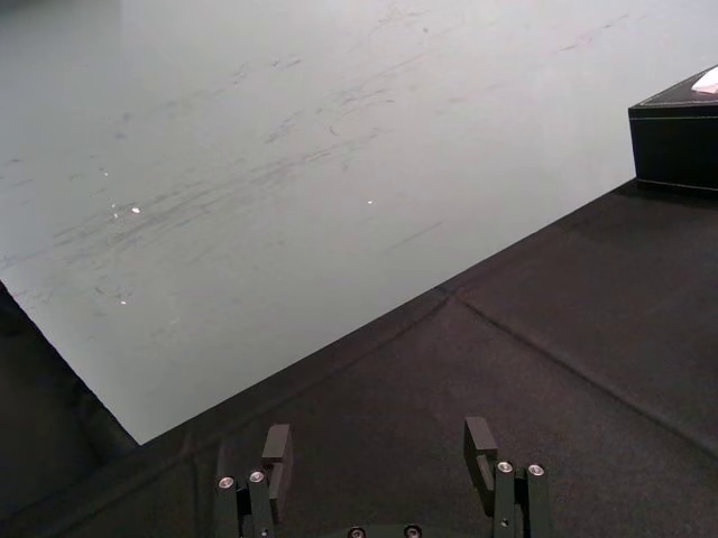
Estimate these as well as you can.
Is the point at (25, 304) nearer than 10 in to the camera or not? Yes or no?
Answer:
No
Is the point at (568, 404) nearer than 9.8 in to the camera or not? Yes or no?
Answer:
No
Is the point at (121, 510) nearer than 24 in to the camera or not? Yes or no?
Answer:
Yes
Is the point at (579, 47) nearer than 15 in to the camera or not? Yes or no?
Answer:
No
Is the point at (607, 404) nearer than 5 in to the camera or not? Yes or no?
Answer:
No
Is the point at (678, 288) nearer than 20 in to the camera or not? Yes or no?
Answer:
Yes
